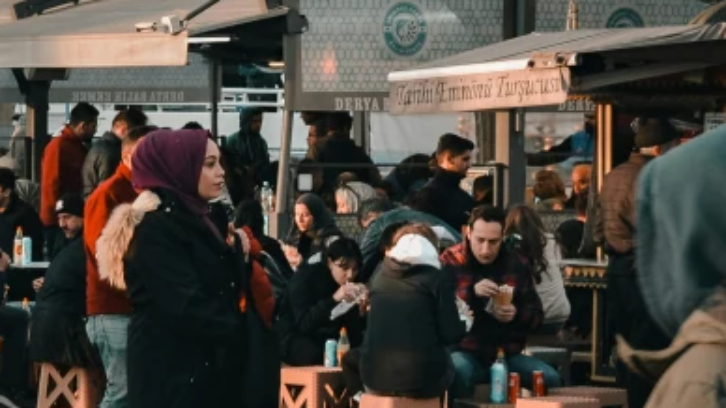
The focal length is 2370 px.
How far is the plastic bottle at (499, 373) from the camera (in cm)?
1232.8
